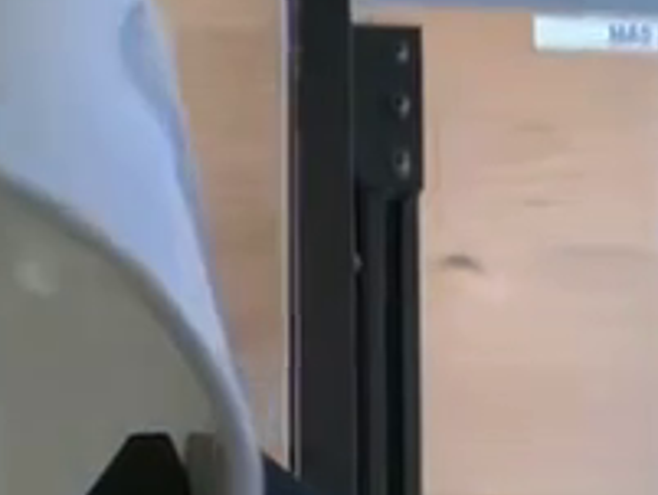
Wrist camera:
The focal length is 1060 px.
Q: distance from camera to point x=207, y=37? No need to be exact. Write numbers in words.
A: Two hundred sixty-two millimetres
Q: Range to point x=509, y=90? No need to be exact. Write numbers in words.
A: Four hundred thirty-two millimetres
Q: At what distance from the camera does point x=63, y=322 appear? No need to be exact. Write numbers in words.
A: One hundred fifty-five millimetres
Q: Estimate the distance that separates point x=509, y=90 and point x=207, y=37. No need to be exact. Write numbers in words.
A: One hundred ninety-four millimetres
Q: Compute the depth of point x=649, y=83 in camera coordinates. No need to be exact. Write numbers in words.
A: Four hundred fifty-seven millimetres
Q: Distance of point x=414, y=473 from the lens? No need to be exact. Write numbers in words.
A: Three hundred eighty-seven millimetres
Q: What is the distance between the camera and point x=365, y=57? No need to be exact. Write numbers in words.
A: Three hundred ninety-four millimetres
